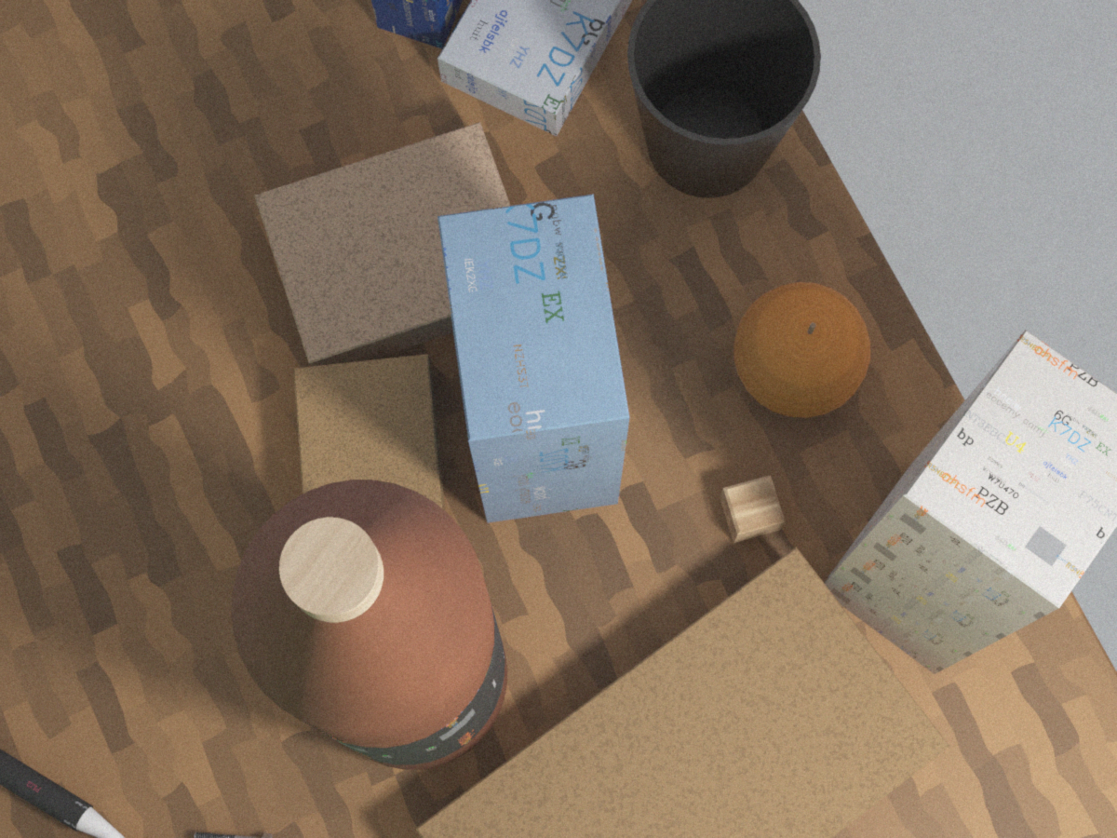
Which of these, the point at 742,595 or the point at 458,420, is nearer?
the point at 742,595

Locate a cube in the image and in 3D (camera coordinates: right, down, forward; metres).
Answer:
[751,508], at (0.091, 0.042, 0.833)

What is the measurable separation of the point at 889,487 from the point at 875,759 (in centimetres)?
13.9

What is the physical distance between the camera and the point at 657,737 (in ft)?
2.601

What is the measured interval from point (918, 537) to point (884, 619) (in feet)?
0.500

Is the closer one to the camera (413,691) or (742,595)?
(413,691)

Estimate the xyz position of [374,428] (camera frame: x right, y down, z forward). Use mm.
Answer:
(-87, 5, 841)

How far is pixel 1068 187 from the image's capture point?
159.8 centimetres

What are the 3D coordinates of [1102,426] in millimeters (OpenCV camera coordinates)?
(196, 3, 640)

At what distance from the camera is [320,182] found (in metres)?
0.870

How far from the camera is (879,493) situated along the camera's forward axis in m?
0.859

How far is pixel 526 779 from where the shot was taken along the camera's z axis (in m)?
0.789

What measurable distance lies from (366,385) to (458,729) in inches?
7.74

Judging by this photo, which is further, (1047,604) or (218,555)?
(218,555)

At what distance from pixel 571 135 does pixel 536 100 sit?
3.4 centimetres

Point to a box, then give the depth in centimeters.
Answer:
(536, 356), 70.0 centimeters

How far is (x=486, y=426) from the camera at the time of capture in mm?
693

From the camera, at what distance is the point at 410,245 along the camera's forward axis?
86.2 centimetres

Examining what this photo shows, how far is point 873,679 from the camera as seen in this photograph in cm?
79.9
